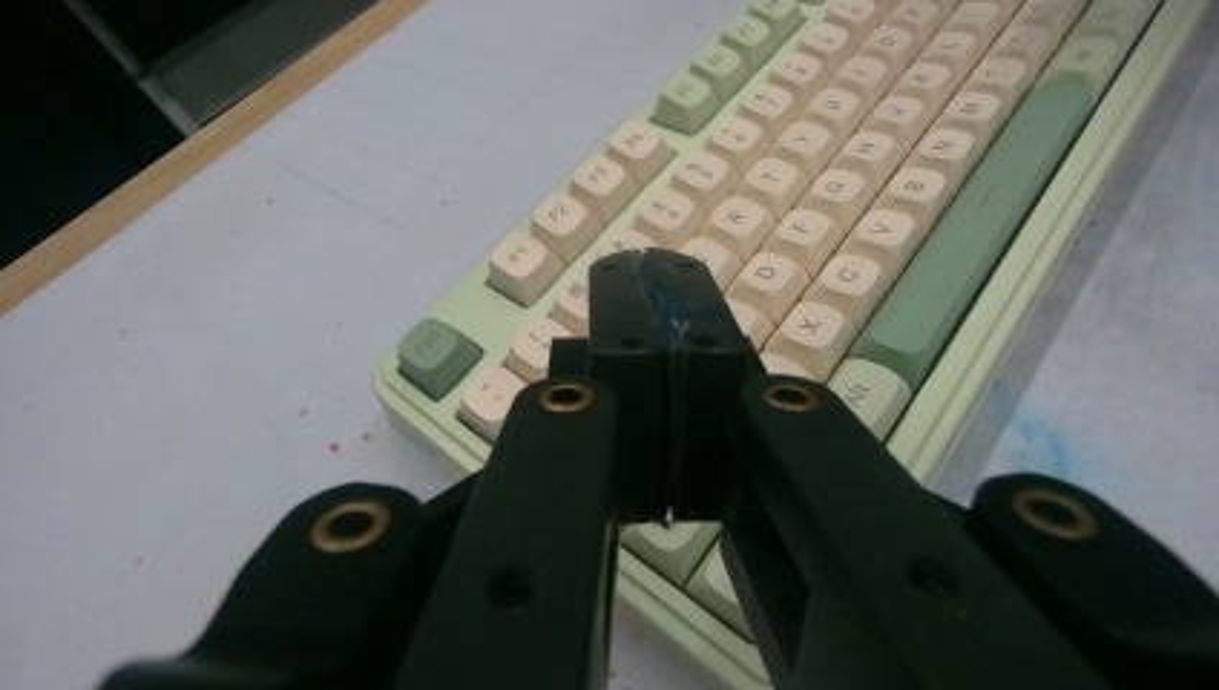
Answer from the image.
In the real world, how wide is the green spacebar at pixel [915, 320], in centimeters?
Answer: 1.8 centimeters.
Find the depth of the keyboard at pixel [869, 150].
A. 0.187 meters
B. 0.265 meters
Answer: A
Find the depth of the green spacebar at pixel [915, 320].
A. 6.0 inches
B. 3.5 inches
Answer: A
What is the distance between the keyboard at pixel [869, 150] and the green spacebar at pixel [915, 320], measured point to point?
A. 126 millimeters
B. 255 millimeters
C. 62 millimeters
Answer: C
